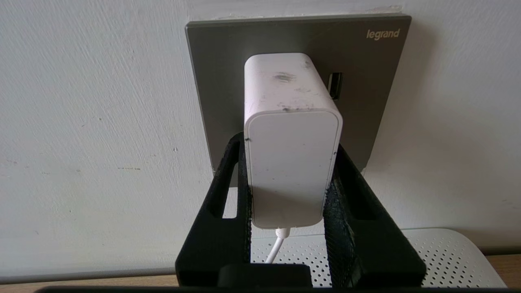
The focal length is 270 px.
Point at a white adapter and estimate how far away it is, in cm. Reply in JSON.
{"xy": [292, 114], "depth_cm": 8.1}
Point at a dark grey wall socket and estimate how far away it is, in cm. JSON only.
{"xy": [351, 44], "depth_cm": 11.0}
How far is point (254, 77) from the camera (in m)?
0.099
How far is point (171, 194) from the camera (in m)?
0.181
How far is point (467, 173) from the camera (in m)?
0.170
